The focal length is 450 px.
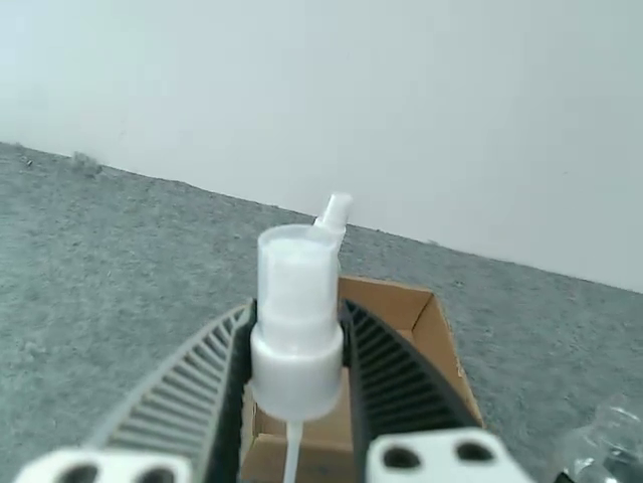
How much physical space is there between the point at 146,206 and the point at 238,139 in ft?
0.386

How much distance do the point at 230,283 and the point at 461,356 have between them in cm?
22.5

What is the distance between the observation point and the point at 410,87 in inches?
17.41

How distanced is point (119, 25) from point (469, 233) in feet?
1.414

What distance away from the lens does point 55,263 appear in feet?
1.235

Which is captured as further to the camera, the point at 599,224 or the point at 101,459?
the point at 599,224

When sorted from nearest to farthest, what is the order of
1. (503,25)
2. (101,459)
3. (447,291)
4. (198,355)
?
(101,459) < (198,355) < (503,25) < (447,291)

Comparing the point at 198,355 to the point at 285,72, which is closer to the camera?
the point at 198,355

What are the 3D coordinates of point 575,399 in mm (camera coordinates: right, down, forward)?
(237, 144, 421)

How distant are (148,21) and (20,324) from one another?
277 millimetres

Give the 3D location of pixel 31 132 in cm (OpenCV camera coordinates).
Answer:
(-30.2, -11.7, 47.4)

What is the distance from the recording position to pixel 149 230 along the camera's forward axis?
1.429 ft

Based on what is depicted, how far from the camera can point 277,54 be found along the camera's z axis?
1.394 ft

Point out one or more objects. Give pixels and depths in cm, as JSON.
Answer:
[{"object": "cardboard box", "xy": [427, 312], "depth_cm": 40.6}]

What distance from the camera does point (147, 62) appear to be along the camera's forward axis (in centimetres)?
43.0

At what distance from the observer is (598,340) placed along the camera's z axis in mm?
501

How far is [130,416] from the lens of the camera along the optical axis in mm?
84

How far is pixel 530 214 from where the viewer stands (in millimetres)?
533
